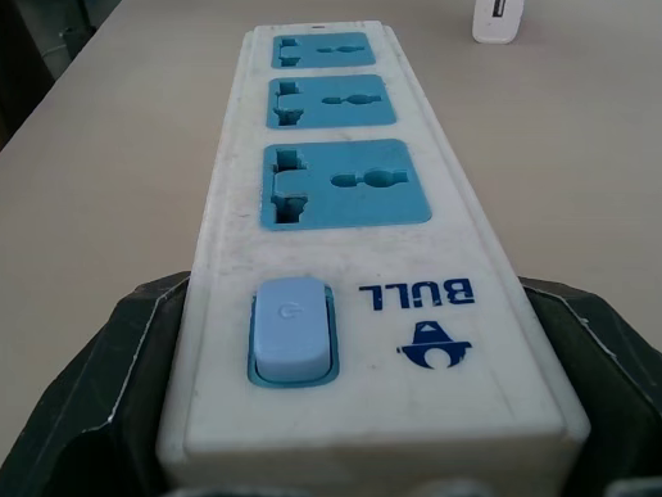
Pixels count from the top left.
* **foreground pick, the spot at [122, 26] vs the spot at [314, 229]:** The spot at [314, 229].
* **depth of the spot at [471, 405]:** 6.7 centimeters.
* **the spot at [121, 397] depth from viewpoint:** 6.0 centimeters.
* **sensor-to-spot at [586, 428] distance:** 6.6 centimeters.
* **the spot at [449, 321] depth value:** 7.7 centimeters.
